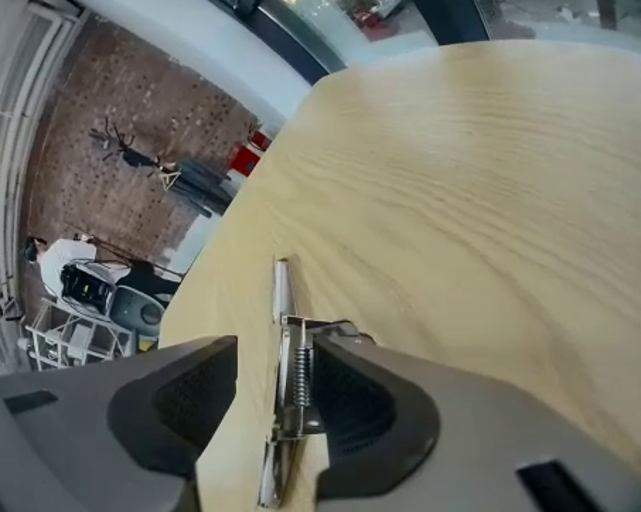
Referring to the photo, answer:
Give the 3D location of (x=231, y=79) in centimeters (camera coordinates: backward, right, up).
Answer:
(-102.9, -52.6, 114.5)

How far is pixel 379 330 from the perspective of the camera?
118mm

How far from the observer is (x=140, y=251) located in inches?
88.82

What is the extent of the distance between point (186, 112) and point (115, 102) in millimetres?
802

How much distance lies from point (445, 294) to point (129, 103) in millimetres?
2767

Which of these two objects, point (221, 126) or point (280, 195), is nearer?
point (280, 195)

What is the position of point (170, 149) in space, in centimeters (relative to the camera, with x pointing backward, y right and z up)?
(-177.2, -159.7, 116.2)

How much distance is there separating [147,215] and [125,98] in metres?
1.42

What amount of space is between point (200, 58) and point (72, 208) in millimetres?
2476

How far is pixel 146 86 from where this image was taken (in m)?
1.29

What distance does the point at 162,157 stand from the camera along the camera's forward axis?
1.77 meters

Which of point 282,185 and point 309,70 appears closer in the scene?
point 282,185

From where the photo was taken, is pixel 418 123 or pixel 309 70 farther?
pixel 309 70

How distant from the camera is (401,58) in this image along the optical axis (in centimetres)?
18.9

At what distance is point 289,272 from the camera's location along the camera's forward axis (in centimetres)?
18.6

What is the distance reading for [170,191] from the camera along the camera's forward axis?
2.05m

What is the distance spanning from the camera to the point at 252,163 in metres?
1.52
